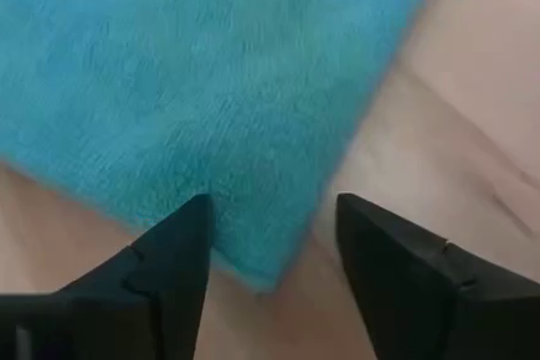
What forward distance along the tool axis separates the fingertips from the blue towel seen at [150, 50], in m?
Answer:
0.035 metres along the approach axis.
